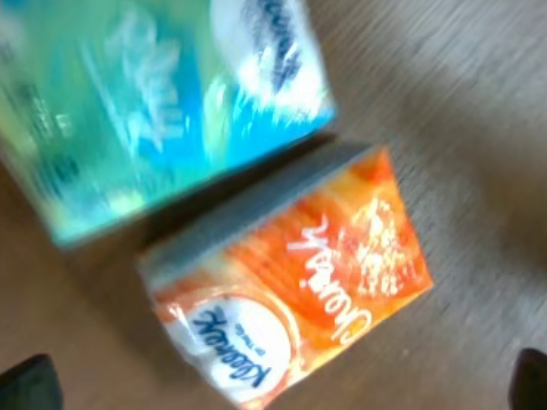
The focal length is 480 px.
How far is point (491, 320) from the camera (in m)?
0.21
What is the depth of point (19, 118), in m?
0.09
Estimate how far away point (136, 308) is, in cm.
14.1
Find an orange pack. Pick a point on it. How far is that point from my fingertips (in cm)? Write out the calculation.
Where the fingertips would meet: at (284, 378), depth ~ 9.5 cm
Orange pack: at (273, 298), depth ~ 12.6 cm
Ahead = object depth - fingertip depth = 12.6 - 9.5 = 3.1 cm
Right of the fingertips ~ -0.3 cm
Down from the fingertips ~ -1.0 cm
Distance = sqrt(ahead**2 + right**2 + down**2) = sqrt(3.1**2 + (-0.3)**2 + (-1.0)**2) = 3.3 cm
